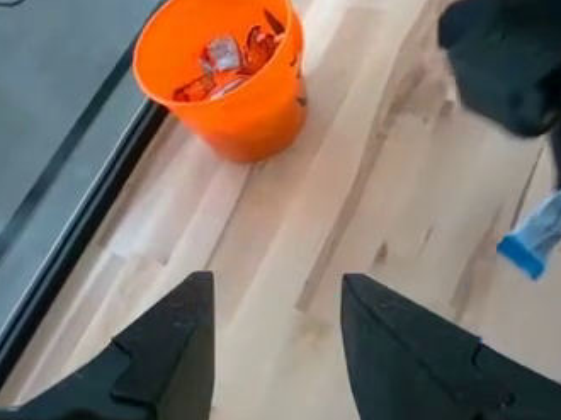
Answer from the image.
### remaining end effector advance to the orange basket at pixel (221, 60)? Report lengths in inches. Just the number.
16.8

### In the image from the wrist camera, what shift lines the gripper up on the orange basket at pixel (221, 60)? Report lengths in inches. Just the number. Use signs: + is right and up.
(-0.7, 0.1)

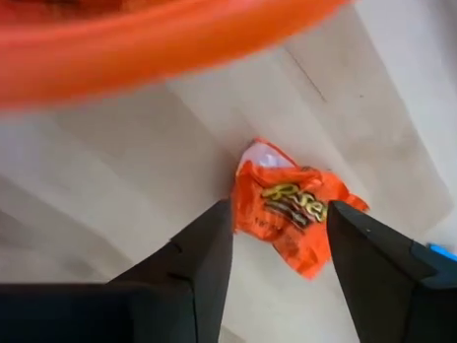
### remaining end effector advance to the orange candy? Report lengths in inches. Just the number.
1.8

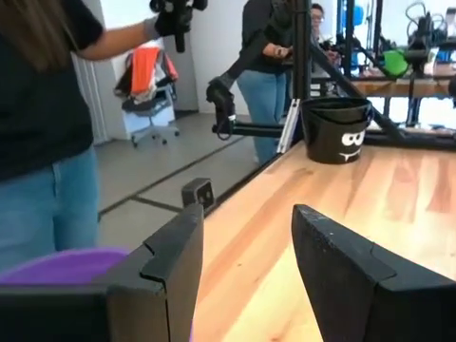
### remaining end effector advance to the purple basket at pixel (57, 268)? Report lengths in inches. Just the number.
3.2

